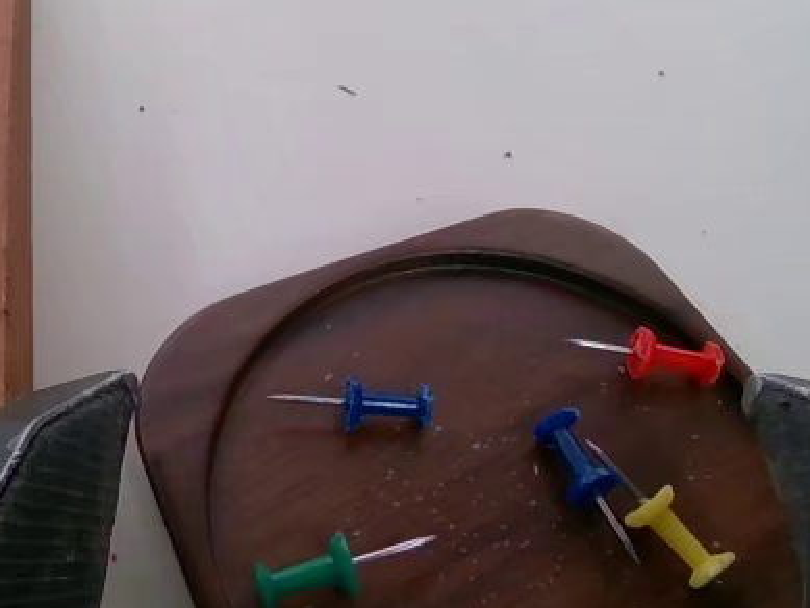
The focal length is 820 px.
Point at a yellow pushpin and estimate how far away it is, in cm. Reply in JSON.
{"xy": [656, 515], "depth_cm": 11.8}
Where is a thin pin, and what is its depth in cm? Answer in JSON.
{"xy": [407, 546], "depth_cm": 11.6}
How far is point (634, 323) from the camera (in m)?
0.14
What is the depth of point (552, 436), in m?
0.13
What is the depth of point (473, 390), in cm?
13.4
